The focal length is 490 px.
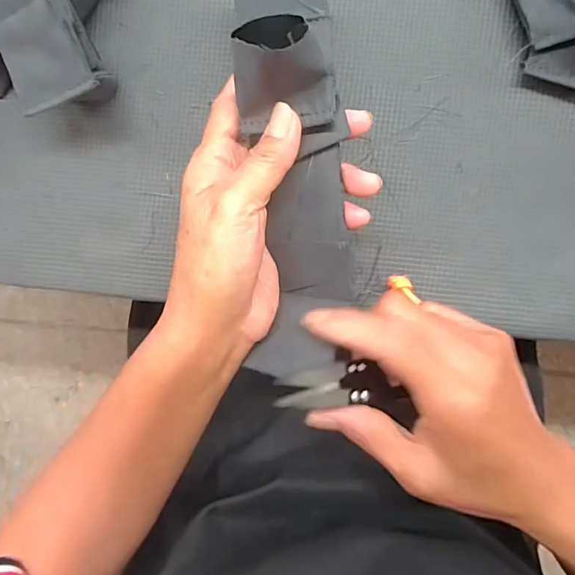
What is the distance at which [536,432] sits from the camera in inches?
9.68

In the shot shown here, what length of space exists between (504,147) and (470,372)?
158mm

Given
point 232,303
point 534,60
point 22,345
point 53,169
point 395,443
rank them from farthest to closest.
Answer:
1. point 22,345
2. point 53,169
3. point 534,60
4. point 395,443
5. point 232,303

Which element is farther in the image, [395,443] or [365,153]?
[365,153]

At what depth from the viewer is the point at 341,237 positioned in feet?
0.77

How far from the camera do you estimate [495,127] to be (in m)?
0.29

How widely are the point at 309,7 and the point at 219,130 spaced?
0.243 ft

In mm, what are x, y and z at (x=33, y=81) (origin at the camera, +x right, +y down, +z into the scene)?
(-140, -113, 245)

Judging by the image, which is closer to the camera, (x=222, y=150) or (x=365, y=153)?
(x=222, y=150)

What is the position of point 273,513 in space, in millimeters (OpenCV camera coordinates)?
(-9, 121, 305)

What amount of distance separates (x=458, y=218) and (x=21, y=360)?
123.9cm

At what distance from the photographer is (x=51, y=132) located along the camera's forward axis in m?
0.30

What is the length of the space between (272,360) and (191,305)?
2.17 inches

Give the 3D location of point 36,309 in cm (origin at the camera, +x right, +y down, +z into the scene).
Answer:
(-63.3, 4.3, 124.3)

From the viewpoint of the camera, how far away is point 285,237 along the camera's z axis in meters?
0.24

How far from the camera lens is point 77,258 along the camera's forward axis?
0.32 meters

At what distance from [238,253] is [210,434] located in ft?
0.62

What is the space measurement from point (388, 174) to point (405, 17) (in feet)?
0.32

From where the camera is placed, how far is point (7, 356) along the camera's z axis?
125.8 cm

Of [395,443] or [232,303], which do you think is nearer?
[232,303]

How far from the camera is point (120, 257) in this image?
322 mm

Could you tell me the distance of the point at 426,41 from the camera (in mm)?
280

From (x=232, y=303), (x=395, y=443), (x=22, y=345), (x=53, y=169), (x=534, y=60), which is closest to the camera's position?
(x=232, y=303)
